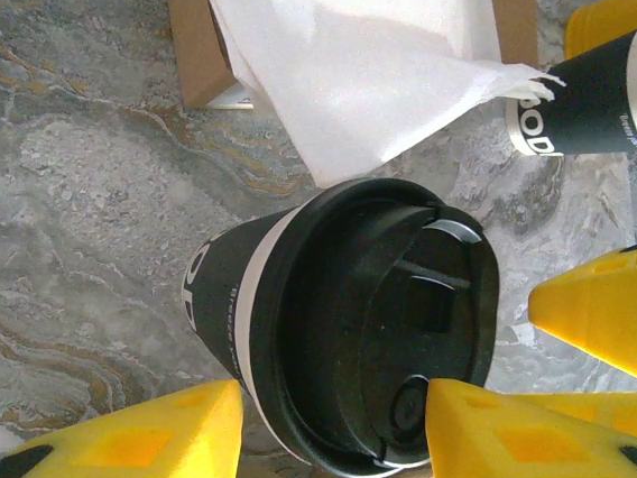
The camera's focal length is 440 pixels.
Depth ordering question: the surface at (374, 281) in front of the surface at (110, 245) relative to the camera?
Answer: yes
Is the surface at (221, 375) nearer to the camera than the surface at (47, 167), or the other way round?
Answer: the surface at (47, 167)
Depth estimate for the surface at (47, 301), please. No need to be exact.
Answer: 0.18 m
Along the viewing direction, how far away is the surface at (174, 16)? No need to be exact.
Answer: 0.20 m
How far does the surface at (298, 42) lie from the point of view of this shot? No need to be exact.
Answer: 0.19 m
I'm wondering how far the surface at (47, 301) is from the surface at (221, 375). No need to be exact.
Answer: 0.09 m
